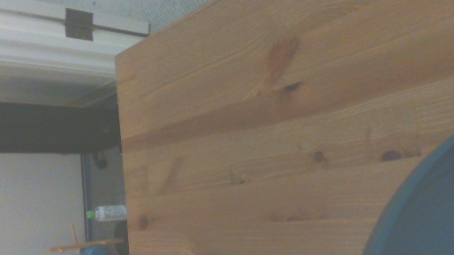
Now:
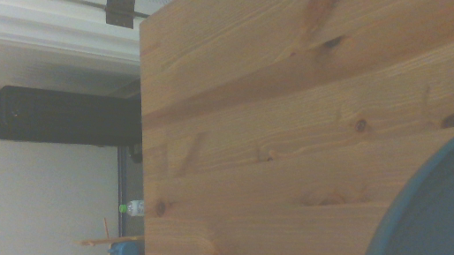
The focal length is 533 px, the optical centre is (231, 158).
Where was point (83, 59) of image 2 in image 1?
[45, 71]
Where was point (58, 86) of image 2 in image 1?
[19, 96]
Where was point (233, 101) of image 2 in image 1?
[208, 131]
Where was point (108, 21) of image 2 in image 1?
[67, 35]
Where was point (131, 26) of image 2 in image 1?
[90, 39]
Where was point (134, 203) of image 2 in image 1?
[101, 209]
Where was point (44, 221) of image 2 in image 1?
[10, 231]
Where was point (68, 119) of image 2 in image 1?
[32, 130]
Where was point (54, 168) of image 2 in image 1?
[17, 178]
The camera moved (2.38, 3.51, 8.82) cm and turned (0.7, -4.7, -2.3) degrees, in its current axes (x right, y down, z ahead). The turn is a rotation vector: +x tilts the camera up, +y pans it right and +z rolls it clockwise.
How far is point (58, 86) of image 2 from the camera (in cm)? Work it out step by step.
Match in image 1: (19, 96)
Lens distortion: small
Corrected for the turn = (19, 96) rotated by (-0.7, 4.7, 2.3) degrees = (71, 97)
Parallax in x = 71 - 58 = 13 px
Pixels from centre = 71 - 231 = -160 px
Depth = (focal length · move right - pixels from centre · move ahead) / parallax = (533 · 2.38 - (-160) · 8.82) / 13 = (1268.54 - (-1411.2)) / 13 = 2679.74 / 13 = 206.1 cm
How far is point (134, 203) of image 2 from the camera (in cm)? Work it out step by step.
Match in image 1: (101, 209)
Lens distortion: small
Corrected for the turn = (101, 209) rotated by (-0.7, 4.7, 2.3) degrees = (144, 210)
Parallax in x = 144 - 134 = 10 px
Pixels from centre = 144 - 231 = -87 px
Depth = (focal length · move right - pixels from centre · move ahead) / parallax = (533 · 2.38 - (-87) · 8.82) / 10 = (1268.54 - (-767.34)) / 10 = 2035.88 / 10 = 203.6 cm
